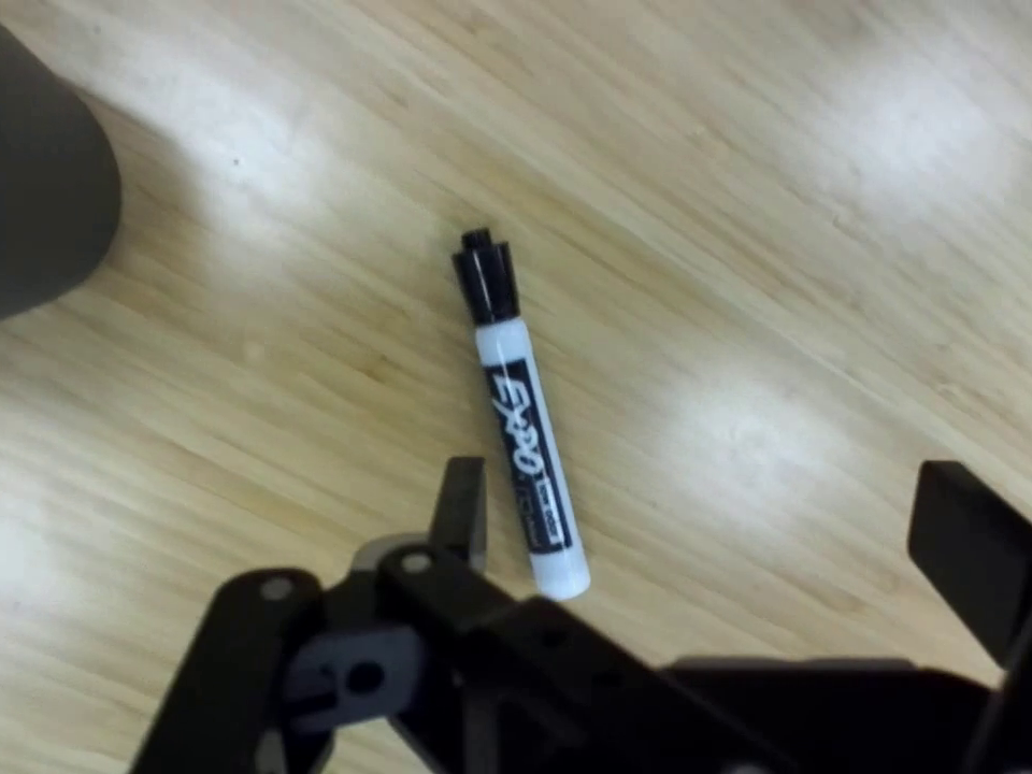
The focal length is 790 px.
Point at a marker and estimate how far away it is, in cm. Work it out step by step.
Location: (528, 441)
Opposite edges: (475, 230), (568, 598)
Apparent size = sqrt((568 - 475)**2 + (598 - 230)**2) = 380 px
Actual size ~ 12.0 cm
Depth = focal length * actual size / apparent size = 790 * 12.0 / 380 = 24.9 cm
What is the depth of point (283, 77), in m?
0.23
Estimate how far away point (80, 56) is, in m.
0.21
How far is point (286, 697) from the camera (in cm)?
9.5
